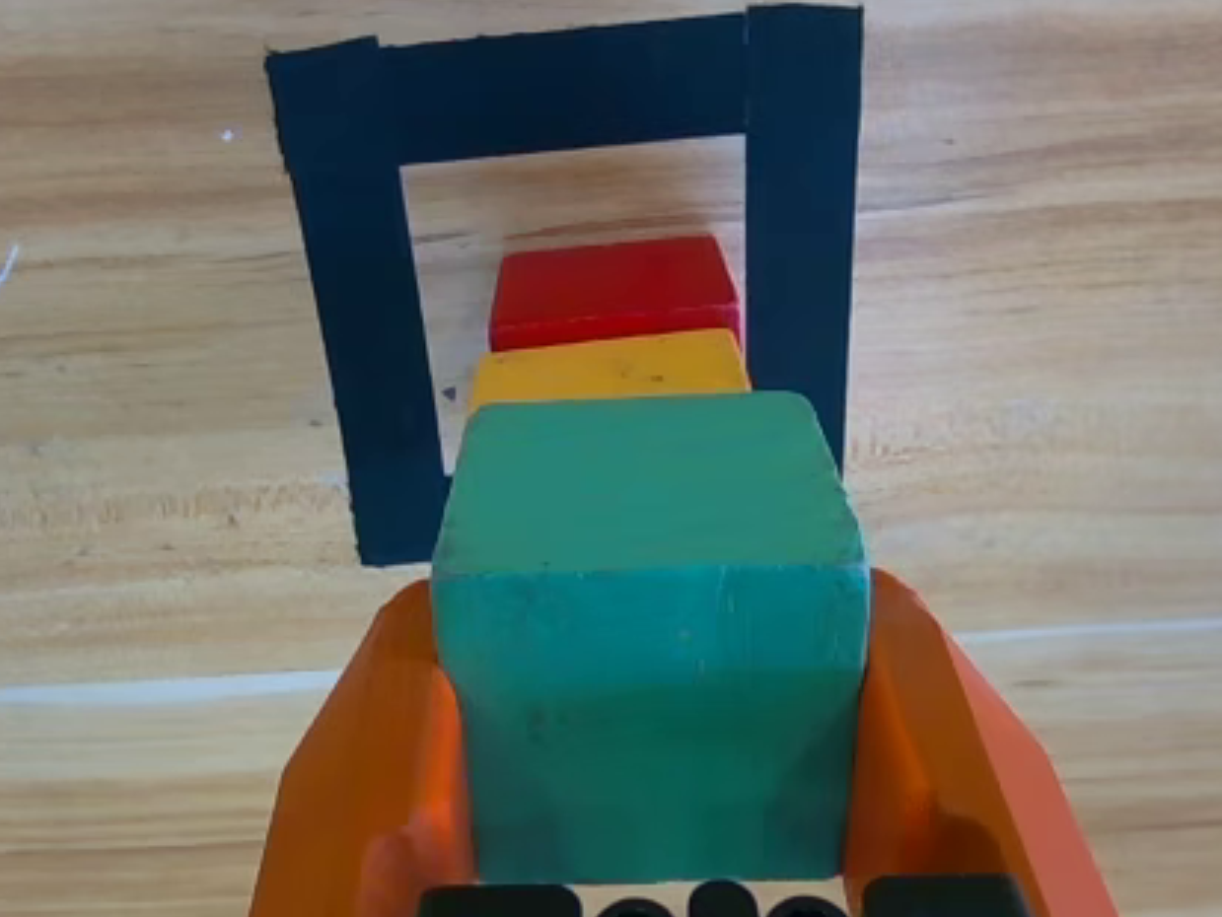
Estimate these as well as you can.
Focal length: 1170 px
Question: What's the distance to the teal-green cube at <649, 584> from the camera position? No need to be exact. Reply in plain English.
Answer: The image puts the teal-green cube at <649, 584> at a depth of 0.11 m.

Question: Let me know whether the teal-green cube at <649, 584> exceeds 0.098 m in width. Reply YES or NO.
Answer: NO.

